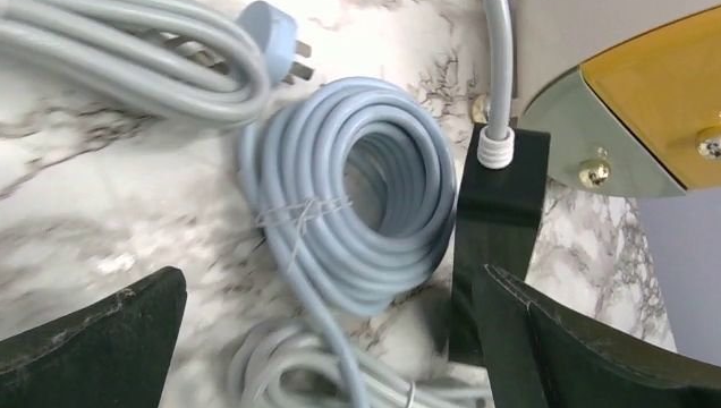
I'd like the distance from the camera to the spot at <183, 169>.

~210 mm.

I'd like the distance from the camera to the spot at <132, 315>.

~110 mm.

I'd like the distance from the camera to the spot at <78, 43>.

~165 mm.

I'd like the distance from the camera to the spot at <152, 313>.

~122 mm.

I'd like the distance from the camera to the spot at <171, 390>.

~189 mm.

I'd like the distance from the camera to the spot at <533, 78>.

~332 mm.

